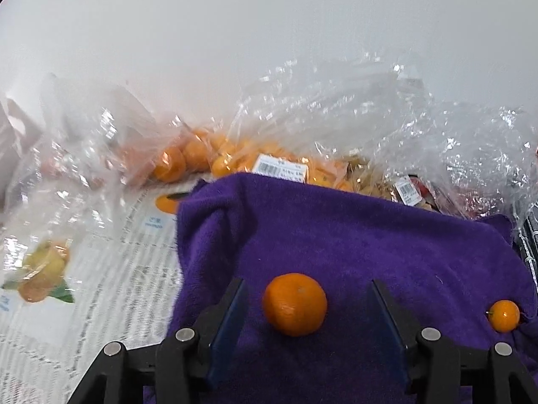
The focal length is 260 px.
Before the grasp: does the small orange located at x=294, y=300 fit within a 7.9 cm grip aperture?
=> Yes.
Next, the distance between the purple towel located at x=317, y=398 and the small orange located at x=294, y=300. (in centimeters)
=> 6.1 cm.
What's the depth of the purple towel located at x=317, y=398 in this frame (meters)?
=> 0.122 m.
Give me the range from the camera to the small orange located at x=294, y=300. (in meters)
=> 0.145 m.
